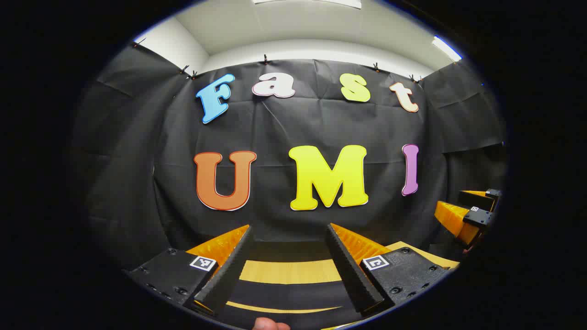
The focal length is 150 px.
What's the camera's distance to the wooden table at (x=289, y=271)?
~18.9in
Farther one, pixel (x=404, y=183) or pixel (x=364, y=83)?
pixel (x=364, y=83)
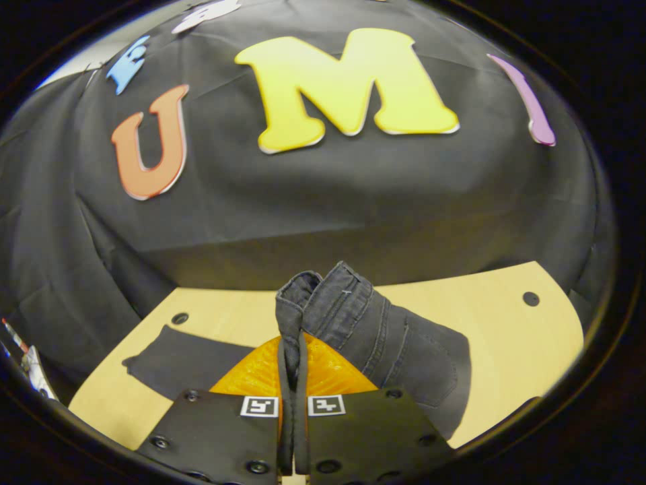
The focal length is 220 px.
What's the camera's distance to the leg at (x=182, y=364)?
~11.4in
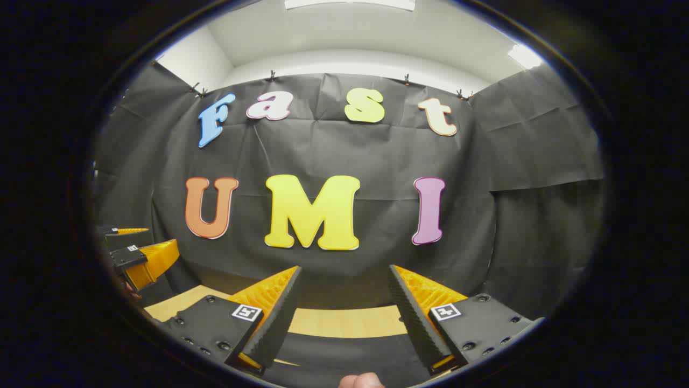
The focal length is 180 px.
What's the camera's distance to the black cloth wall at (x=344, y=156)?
~28.8in
